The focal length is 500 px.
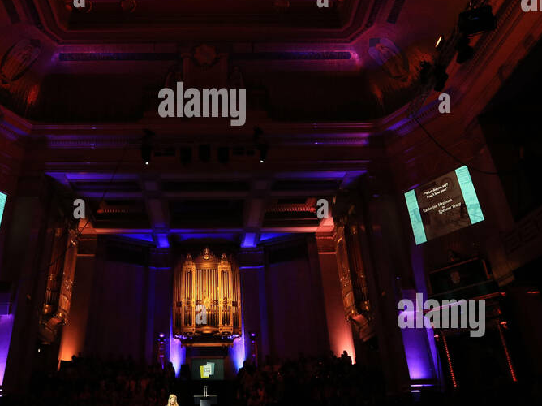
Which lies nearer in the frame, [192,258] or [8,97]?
[8,97]

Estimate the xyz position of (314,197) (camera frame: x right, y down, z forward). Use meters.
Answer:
(1.68, -0.28, 20.91)

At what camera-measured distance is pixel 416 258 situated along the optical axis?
614 inches

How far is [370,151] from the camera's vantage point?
17.2m

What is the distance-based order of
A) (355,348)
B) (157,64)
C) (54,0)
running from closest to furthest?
(54,0), (157,64), (355,348)

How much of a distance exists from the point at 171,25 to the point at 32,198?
7.31 metres

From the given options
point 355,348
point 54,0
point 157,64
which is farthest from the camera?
point 355,348

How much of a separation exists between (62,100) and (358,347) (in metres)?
14.2

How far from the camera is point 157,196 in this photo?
710 inches

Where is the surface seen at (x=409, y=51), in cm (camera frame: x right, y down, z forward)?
(440, -493, 1636)

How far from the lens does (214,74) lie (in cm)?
1693

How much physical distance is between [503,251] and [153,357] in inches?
559

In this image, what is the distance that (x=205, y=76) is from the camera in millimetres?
16885

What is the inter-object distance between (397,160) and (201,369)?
40.5 ft

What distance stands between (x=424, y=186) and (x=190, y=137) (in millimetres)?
7468

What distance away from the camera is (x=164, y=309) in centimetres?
2213

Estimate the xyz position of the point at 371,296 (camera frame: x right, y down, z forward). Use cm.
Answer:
(298, 281, 1643)

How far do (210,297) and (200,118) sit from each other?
9.10 metres

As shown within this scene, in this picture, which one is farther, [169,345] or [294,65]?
[169,345]

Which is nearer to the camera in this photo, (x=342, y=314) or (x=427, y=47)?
(x=427, y=47)

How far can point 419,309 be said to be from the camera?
15167 mm

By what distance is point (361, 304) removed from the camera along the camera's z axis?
672 inches

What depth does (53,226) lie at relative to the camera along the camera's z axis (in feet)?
52.3
